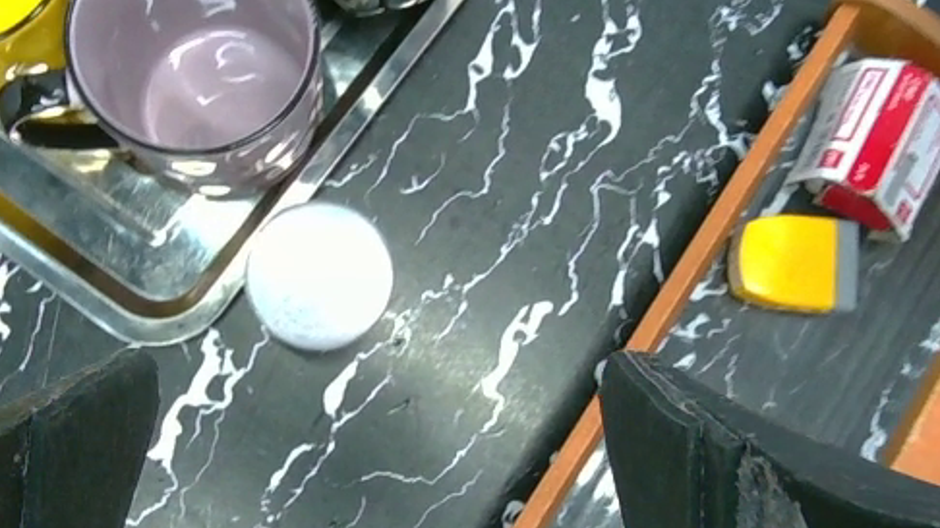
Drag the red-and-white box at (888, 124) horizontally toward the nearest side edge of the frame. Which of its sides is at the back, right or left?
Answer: left
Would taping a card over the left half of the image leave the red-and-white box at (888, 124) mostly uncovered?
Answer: yes
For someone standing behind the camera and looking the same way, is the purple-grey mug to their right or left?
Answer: left
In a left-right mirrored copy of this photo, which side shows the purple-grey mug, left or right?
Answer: right
